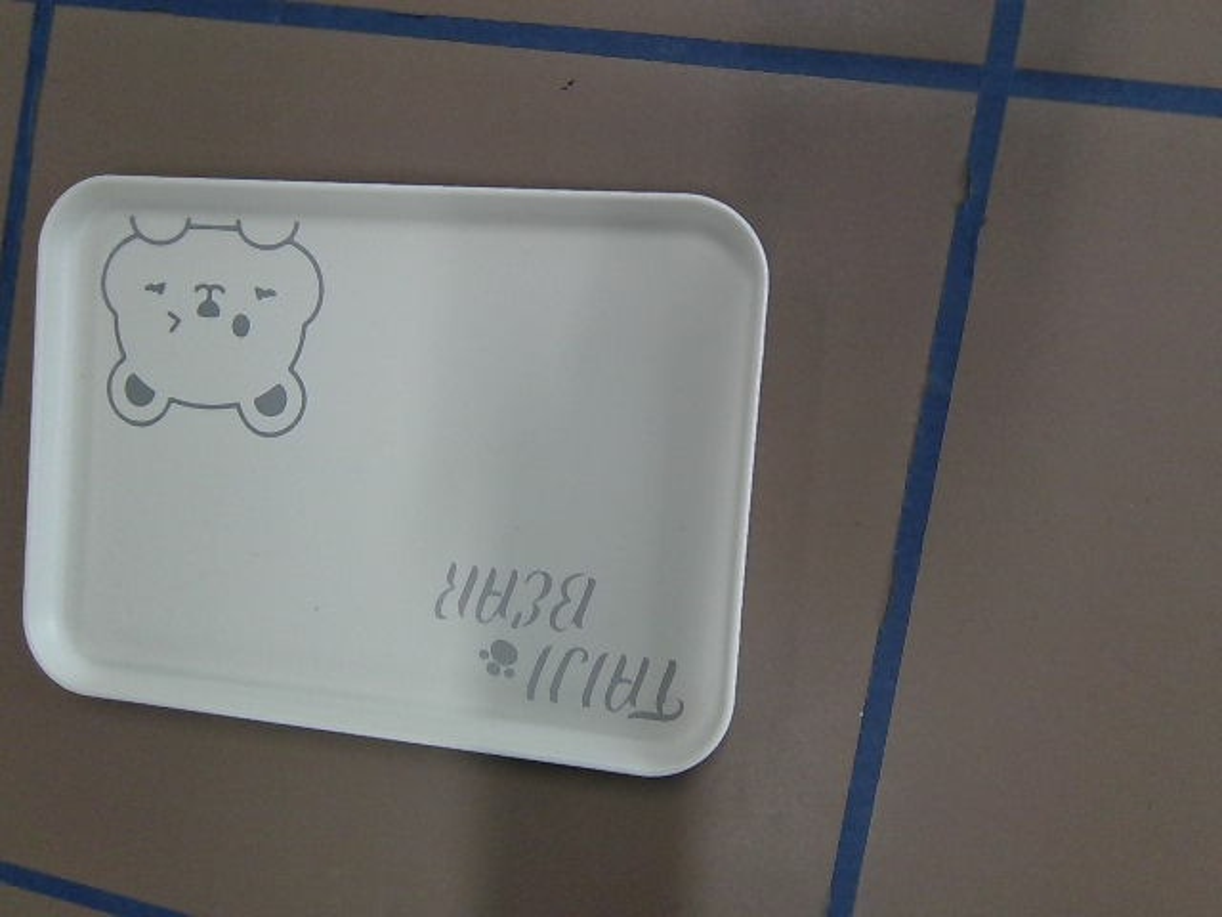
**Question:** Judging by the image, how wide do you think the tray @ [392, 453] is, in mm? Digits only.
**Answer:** 307

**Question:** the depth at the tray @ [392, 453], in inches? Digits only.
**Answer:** 14.3

